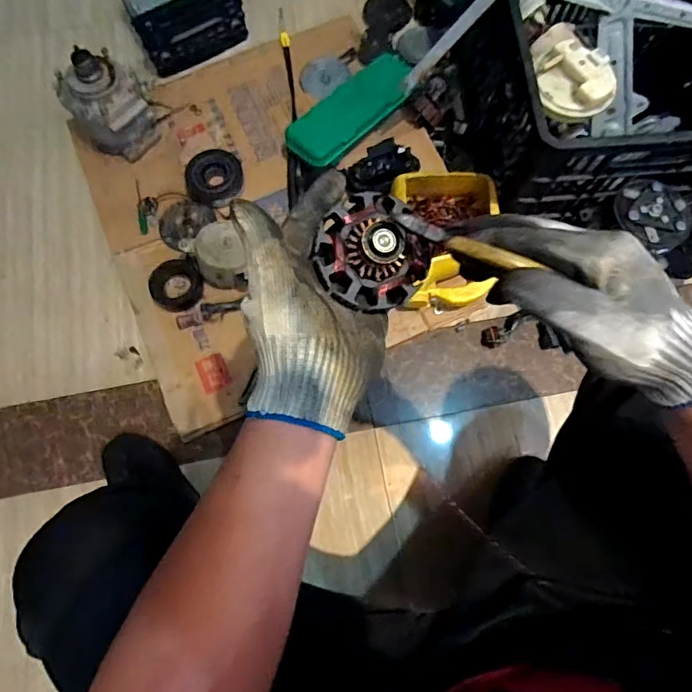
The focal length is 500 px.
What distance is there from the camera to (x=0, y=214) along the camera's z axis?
97.7cm

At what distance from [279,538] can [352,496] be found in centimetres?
53.8

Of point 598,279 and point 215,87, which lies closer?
point 598,279

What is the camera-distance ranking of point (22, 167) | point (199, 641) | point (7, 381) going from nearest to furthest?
point (199, 641)
point (7, 381)
point (22, 167)

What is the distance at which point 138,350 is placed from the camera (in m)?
0.876

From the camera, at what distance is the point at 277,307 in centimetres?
27.5

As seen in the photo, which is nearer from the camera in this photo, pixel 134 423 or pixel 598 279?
pixel 598 279

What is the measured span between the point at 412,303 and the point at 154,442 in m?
0.481

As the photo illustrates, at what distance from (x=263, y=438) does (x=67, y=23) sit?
4.226 feet

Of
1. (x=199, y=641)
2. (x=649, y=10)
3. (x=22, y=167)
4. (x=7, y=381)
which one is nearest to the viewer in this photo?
(x=199, y=641)

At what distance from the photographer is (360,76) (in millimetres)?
979

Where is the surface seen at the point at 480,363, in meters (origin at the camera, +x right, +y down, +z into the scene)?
(0.231, 0.030, 0.860)

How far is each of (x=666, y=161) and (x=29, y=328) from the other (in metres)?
1.081

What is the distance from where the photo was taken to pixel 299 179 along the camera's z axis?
945mm

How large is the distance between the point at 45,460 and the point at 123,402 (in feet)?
0.517

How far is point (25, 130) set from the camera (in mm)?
1032

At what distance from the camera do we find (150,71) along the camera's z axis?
1050 mm

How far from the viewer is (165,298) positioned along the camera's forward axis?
882 mm

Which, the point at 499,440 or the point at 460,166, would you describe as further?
the point at 460,166

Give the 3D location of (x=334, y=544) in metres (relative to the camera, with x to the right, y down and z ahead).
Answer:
(-0.018, 0.308, 0.776)

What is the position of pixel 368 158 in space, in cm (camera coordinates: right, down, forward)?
(4.0, -34.0, 90.7)

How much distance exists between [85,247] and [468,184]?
713 mm

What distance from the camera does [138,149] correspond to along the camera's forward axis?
99.5 cm
